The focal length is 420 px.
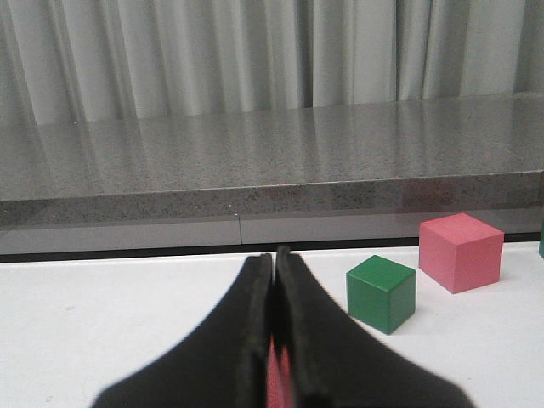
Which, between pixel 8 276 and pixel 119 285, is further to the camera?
pixel 8 276

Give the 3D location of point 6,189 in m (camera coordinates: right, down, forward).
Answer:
(-0.393, 0.007, 0.620)

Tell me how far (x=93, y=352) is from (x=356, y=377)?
42.5 cm

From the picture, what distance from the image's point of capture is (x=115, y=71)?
3.878 ft

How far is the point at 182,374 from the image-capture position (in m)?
0.062

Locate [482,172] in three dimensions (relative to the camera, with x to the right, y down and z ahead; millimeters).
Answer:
(259, -16, 519)

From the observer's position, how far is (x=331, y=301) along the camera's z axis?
8.9 cm

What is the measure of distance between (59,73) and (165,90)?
304mm

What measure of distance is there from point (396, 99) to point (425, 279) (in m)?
0.749

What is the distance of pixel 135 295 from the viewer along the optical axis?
1.653 feet

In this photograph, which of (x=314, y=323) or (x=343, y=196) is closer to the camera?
(x=314, y=323)

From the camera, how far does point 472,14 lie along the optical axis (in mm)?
1086

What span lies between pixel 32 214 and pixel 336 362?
61.8 cm

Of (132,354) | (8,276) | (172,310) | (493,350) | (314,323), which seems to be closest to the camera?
(314,323)

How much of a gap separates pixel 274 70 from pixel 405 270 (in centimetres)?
85.0

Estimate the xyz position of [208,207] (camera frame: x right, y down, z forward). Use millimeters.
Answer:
(-86, 31, 559)

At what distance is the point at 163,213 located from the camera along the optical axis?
567mm

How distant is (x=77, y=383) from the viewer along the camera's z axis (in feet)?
1.235

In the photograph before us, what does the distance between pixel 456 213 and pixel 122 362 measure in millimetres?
422

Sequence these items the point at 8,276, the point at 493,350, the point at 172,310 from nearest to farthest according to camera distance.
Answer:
the point at 493,350 → the point at 172,310 → the point at 8,276

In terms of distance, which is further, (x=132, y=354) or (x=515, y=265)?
(x=515, y=265)

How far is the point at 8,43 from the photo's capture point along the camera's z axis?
1.168m

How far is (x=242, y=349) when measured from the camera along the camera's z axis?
2.72 inches
